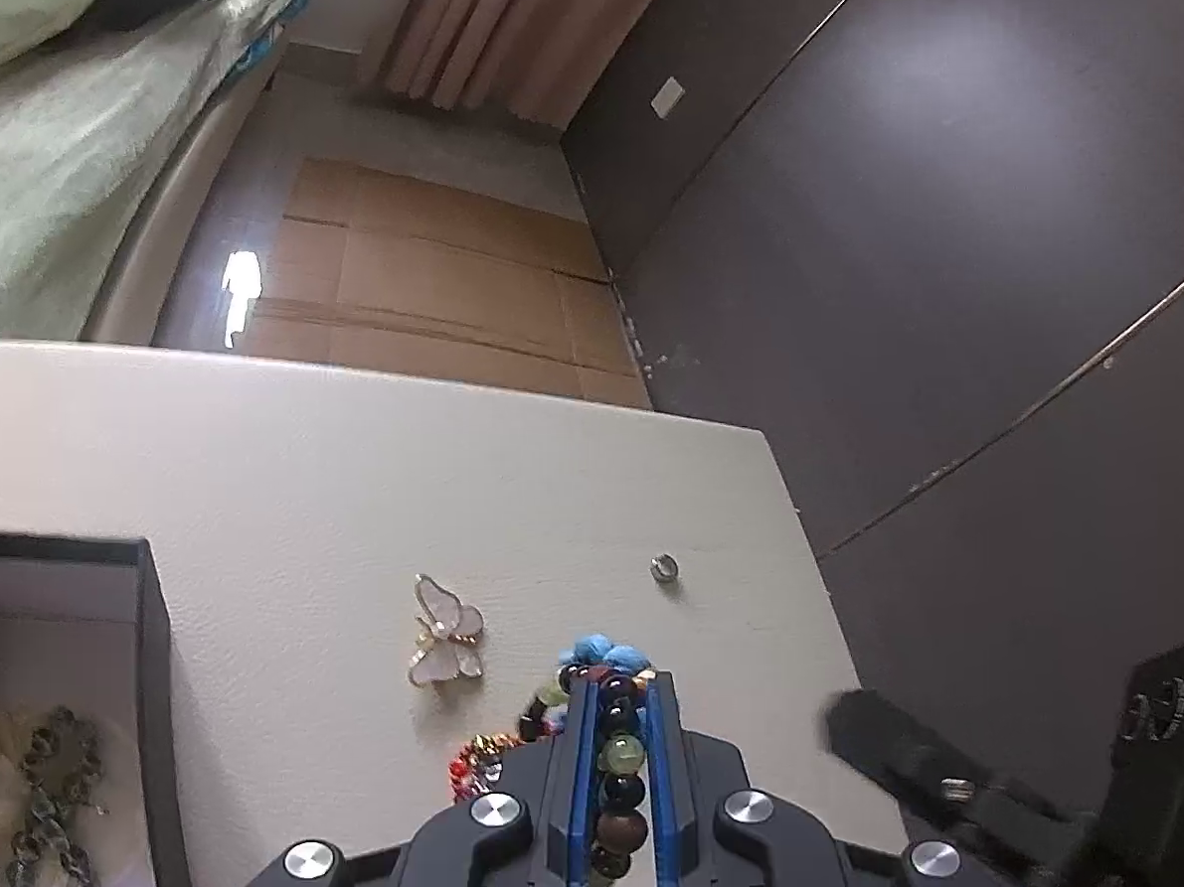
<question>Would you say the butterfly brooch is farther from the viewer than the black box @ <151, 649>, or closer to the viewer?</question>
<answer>farther</answer>
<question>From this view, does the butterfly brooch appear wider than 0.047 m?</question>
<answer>no</answer>
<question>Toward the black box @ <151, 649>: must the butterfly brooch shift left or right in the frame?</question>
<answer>left</answer>
